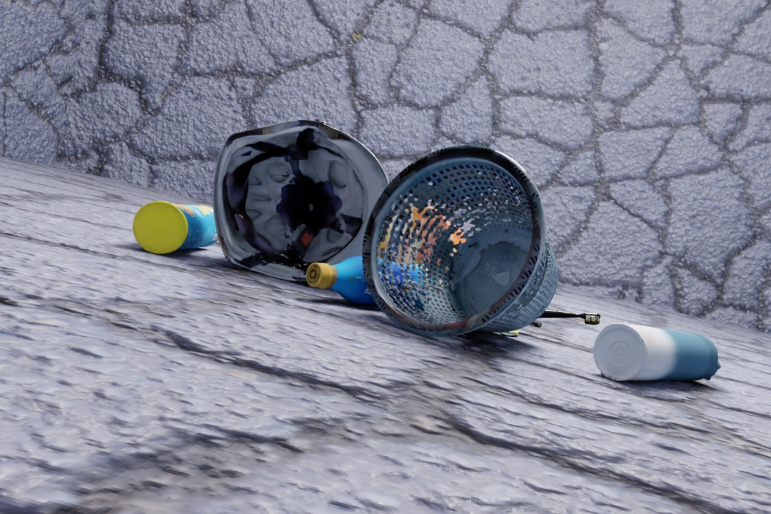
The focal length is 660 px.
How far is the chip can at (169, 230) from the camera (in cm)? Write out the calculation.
Opposite edges: (133, 231), (214, 220)
Actual size across the view ≈ 12.3 cm
Size in the image = √((214 - 133)² + (231 - 220)²) = 82 px
Distance = focal length · actual size / size in the image = 660 · 12.3 / 82 = 99.0 cm
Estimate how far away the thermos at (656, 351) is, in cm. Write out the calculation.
Opposite edges: (593, 351), (717, 351)
Actual size across the view ≈ 15.1 cm
Size in the image = 717 - 593 = 124 px
Distance = focal length · actual size / size in the image = 660 · 15.1 / 124 = 80.4 cm
